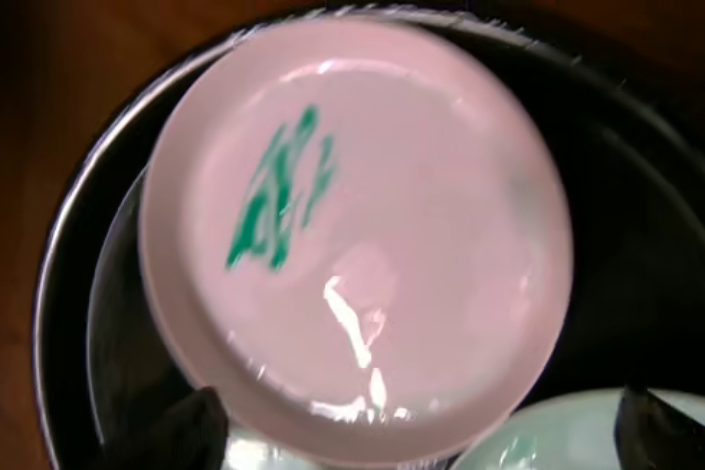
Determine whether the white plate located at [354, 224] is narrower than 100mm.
No.
